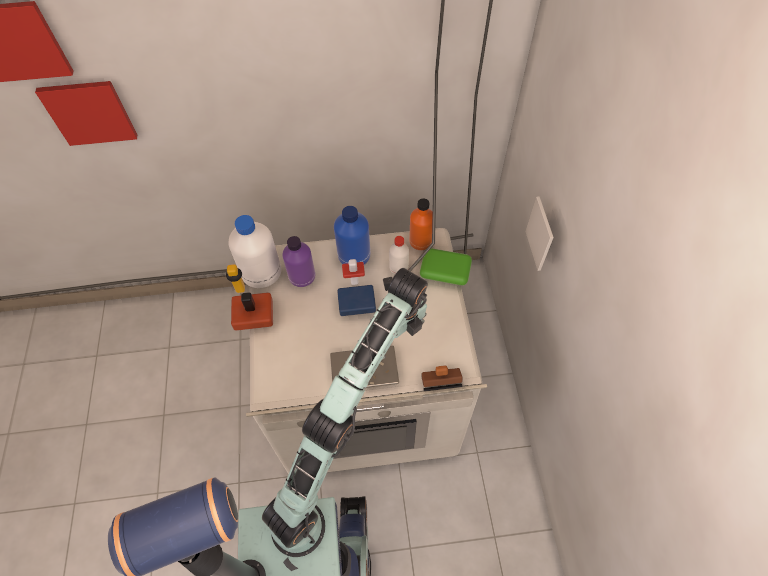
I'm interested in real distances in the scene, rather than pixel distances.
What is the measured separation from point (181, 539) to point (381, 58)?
1.665 m

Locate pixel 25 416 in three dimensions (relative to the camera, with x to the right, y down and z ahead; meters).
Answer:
(-1.709, 0.613, 2.779)

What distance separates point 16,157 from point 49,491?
145.4 centimetres

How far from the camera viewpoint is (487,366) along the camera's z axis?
288.0cm

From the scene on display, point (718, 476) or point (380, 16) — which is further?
point (380, 16)

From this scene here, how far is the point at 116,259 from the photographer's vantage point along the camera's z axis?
284.7 centimetres

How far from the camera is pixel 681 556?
1429 millimetres

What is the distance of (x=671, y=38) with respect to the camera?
1232 mm

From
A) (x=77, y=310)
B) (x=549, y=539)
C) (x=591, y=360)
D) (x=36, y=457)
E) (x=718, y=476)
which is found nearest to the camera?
(x=718, y=476)

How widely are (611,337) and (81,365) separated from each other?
2.505 m

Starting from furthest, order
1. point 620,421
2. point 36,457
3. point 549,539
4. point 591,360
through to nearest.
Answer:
point 36,457
point 549,539
point 591,360
point 620,421

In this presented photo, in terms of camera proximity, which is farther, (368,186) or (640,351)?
(368,186)

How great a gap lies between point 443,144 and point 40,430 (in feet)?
7.475

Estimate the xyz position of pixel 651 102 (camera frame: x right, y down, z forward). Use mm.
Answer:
(614, -426, 1337)

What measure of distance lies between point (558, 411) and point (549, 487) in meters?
0.432

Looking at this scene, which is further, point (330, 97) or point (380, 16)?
point (330, 97)

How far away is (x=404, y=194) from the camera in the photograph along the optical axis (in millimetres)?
2695

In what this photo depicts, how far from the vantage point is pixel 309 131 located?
2.303m

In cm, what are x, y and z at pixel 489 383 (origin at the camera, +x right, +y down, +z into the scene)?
(51.3, 46.4, 283.3)

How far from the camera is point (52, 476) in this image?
2630mm

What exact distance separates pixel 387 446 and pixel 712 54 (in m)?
1.691

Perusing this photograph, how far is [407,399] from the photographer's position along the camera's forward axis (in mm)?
1902

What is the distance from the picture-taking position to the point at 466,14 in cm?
195.2
